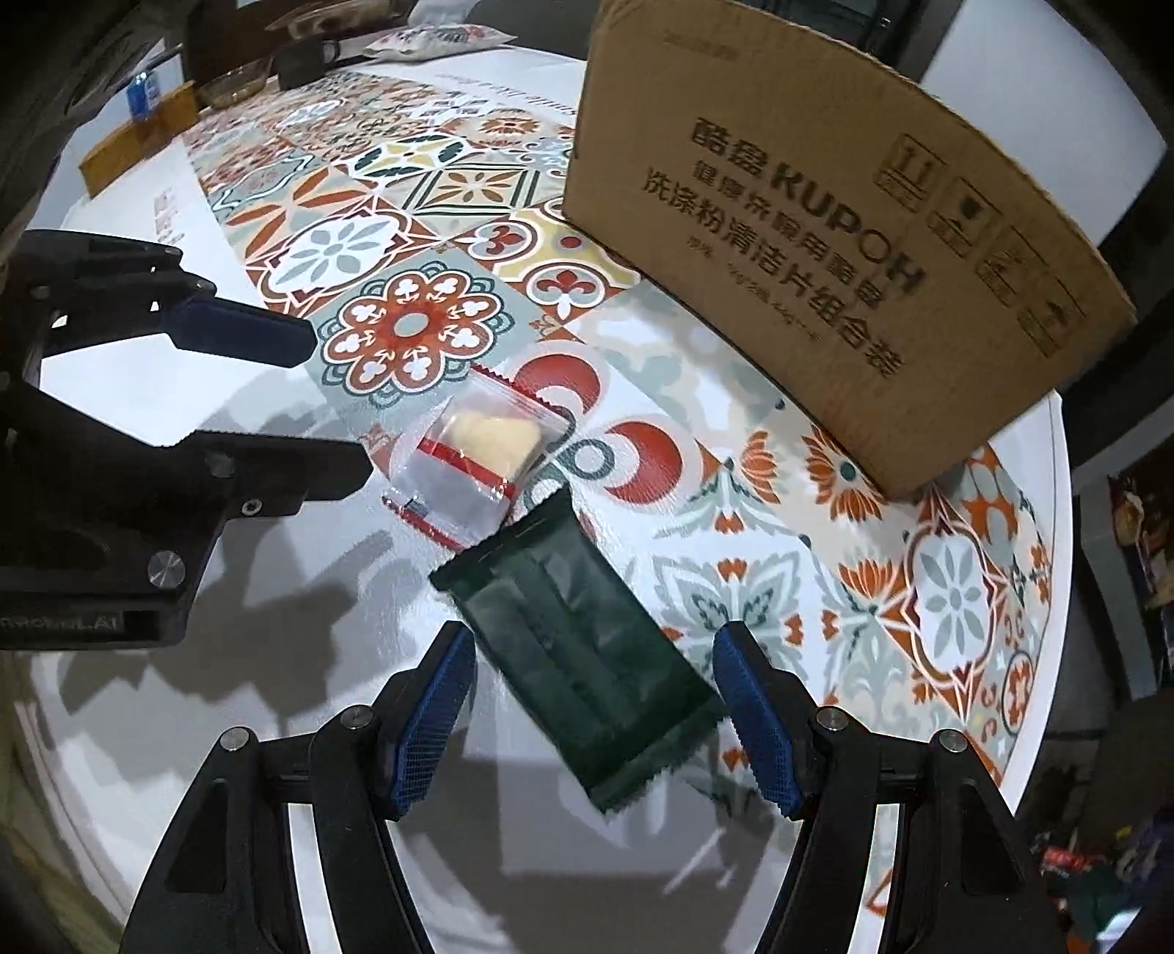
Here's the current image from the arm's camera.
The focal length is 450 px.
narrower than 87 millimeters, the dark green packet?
yes
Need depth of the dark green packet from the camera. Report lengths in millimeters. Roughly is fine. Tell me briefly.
Maybe 131 millimeters.
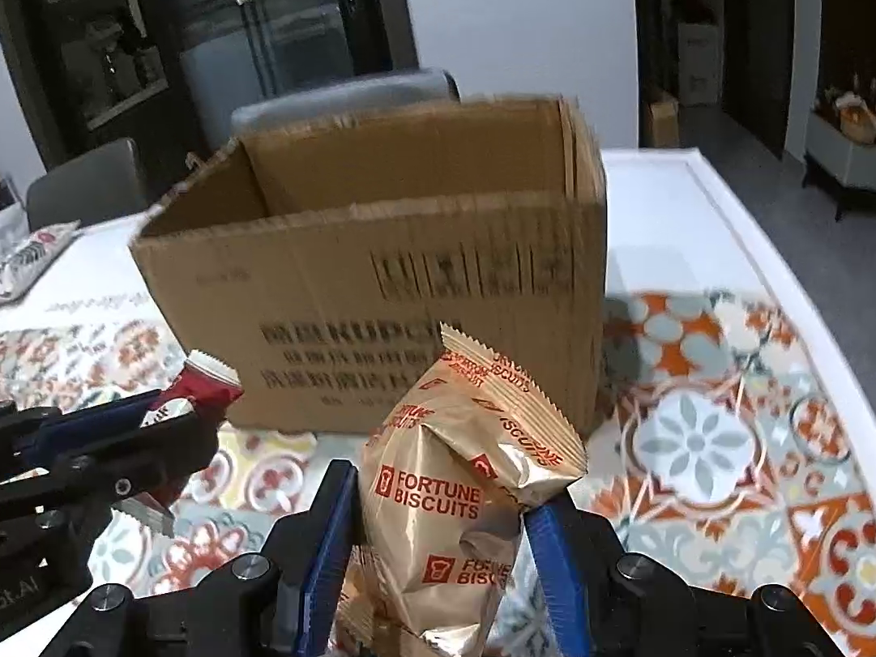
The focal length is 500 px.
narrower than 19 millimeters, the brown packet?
no
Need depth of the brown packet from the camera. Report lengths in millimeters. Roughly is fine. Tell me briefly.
Maybe 98 millimeters.
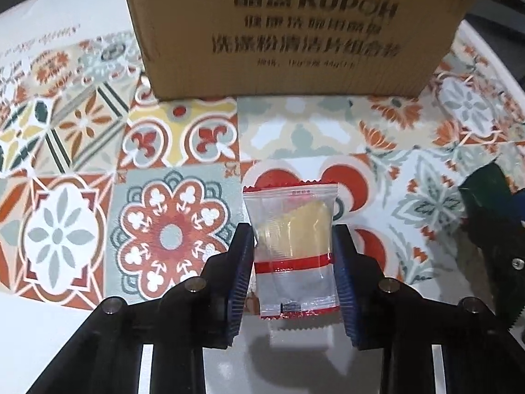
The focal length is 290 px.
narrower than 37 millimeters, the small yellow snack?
yes
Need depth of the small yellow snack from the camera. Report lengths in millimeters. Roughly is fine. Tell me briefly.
Maybe 120 millimeters.
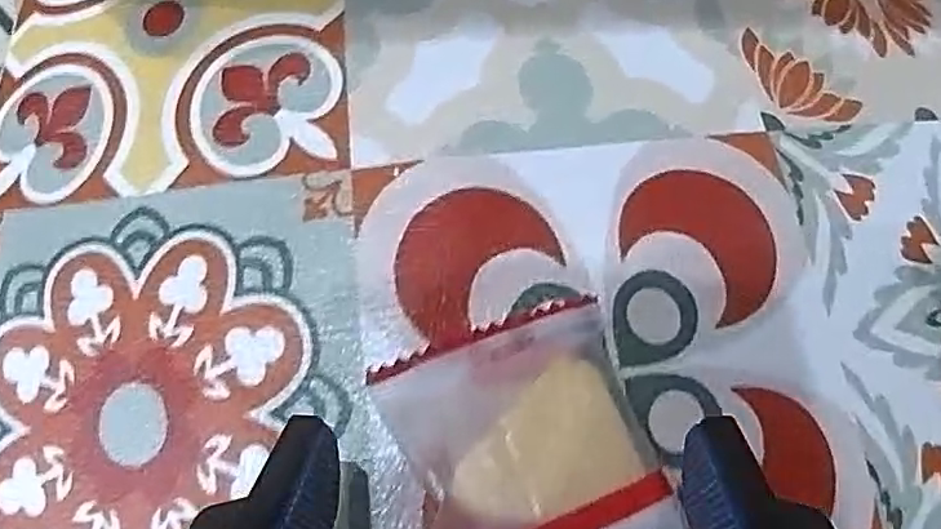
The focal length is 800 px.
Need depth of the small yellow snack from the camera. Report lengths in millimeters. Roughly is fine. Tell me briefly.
Maybe 129 millimeters.
